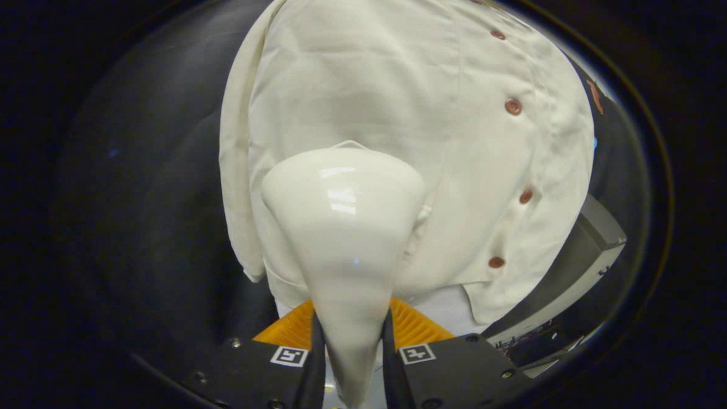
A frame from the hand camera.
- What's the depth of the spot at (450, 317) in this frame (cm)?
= 17.6
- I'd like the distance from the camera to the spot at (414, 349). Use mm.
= 58
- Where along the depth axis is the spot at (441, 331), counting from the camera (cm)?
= 7.7
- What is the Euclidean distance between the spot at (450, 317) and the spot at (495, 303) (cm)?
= 5.9
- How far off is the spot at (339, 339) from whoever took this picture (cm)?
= 8.7
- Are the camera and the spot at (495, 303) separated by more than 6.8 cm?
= yes
